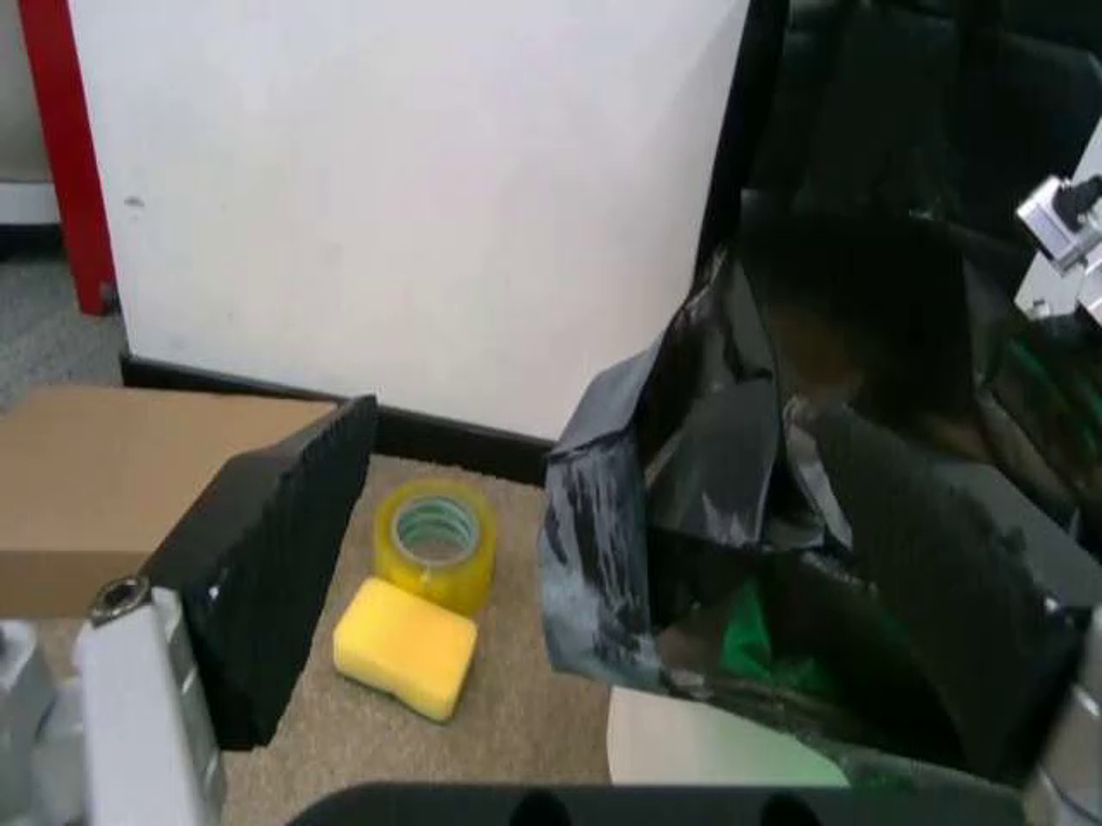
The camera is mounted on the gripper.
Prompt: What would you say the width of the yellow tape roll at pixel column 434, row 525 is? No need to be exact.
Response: ~12 cm

